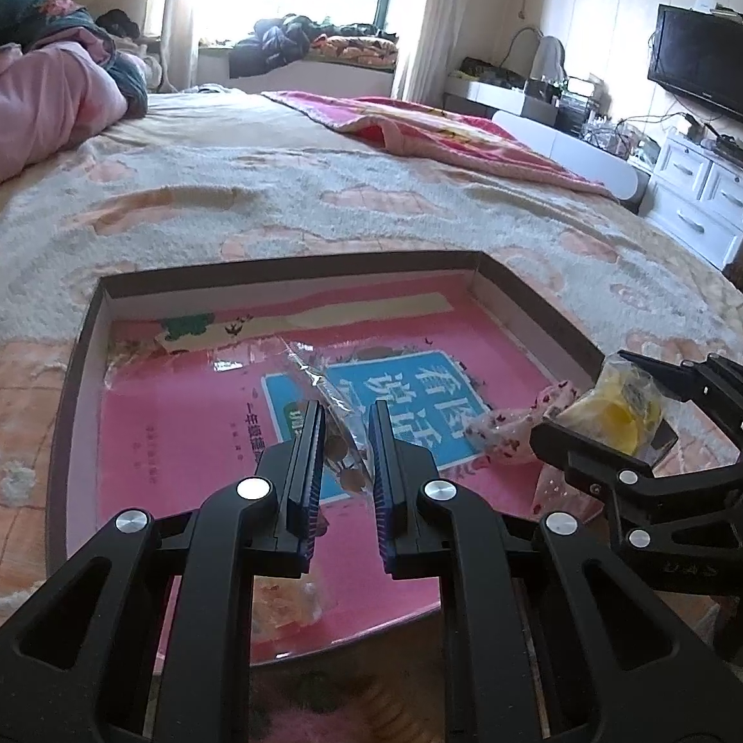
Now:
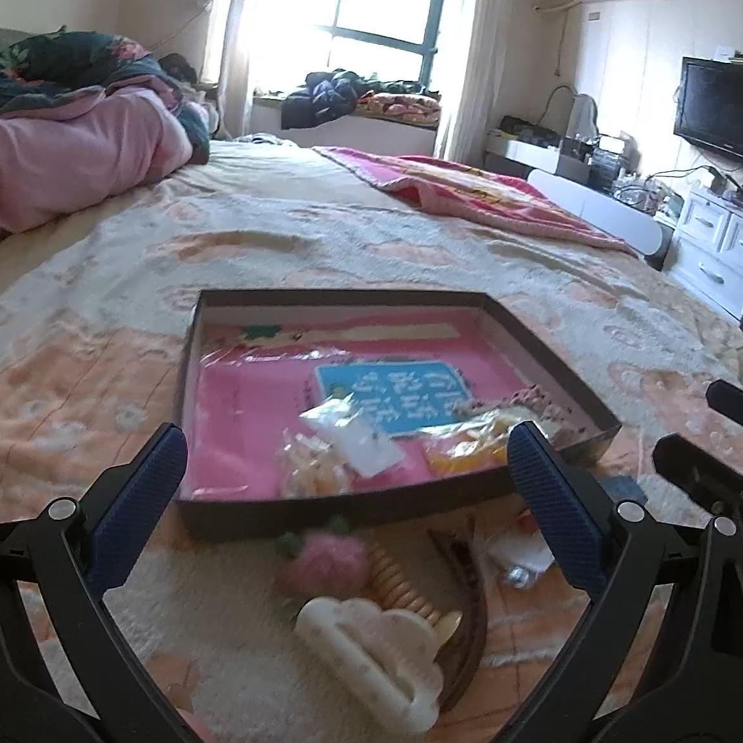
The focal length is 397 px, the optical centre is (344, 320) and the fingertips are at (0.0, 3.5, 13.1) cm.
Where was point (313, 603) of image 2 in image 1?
out of view
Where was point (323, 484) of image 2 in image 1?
[286, 607]
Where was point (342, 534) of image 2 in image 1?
[325, 710]
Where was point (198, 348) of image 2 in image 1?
[98, 361]
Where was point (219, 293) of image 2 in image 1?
[132, 278]
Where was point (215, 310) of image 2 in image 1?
[126, 302]
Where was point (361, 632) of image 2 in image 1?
out of view
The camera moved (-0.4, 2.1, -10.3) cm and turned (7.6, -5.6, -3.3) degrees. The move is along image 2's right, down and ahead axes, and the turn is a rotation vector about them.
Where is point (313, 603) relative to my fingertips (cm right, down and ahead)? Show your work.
In image 1: out of view, so can't triangulate
Depth ≈ 12.8 cm
Right of the camera ≈ -1.2 cm
Down from the camera ≈ 11.3 cm
From the fingertips = (right, down, depth) - fingertips = (-1.2, 11.3, 12.8) - (0.0, 3.5, 13.1) = (-1.2, 7.8, -0.3) cm
Between the fingers? no
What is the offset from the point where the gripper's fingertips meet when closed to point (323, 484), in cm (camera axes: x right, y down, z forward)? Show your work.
In image 1: (286, 607)
Lens distortion: too large to triangulate
Depth ≈ 19.3 cm
Right of the camera ≈ -1.1 cm
Down from the camera ≈ 8.5 cm
From the fingertips = (right, down, depth) - fingertips = (-1.1, 8.5, 19.3) - (0.0, 3.5, 13.1) = (-1.1, 5.0, 6.2) cm
Between the fingers? no
